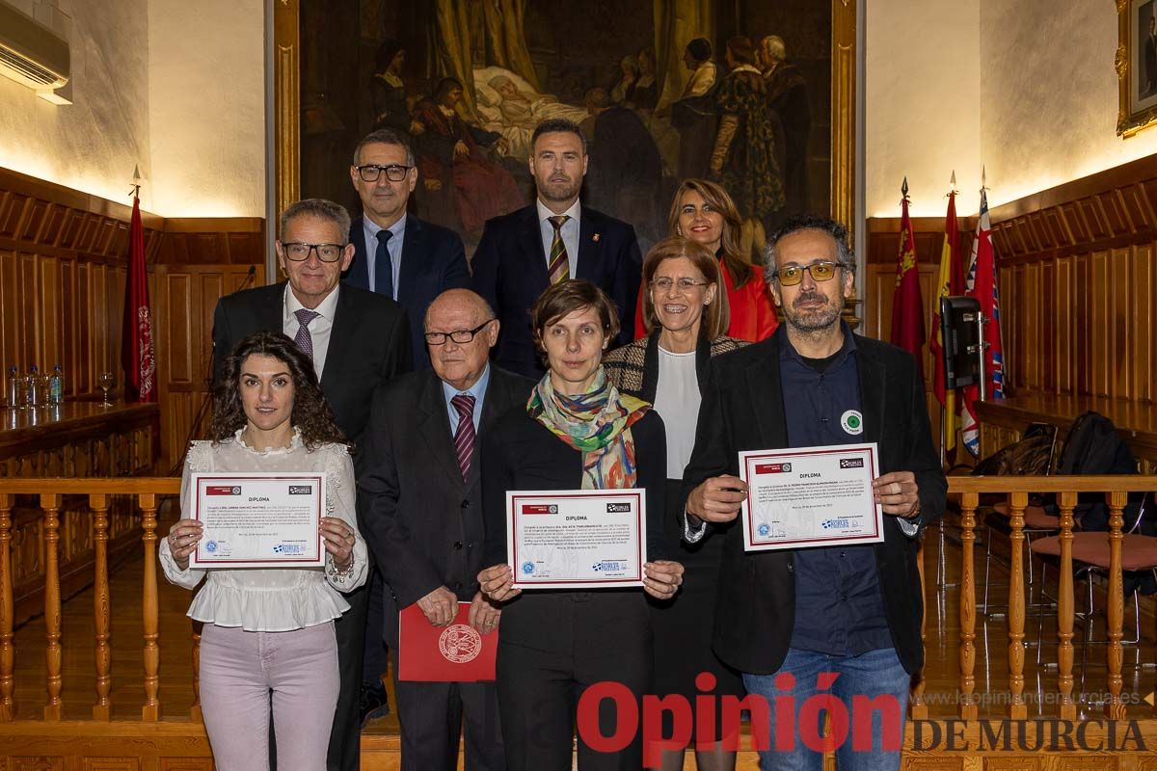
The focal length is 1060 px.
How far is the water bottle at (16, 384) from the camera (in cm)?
746.9
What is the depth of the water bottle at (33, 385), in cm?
775.4
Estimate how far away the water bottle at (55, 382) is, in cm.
803.1
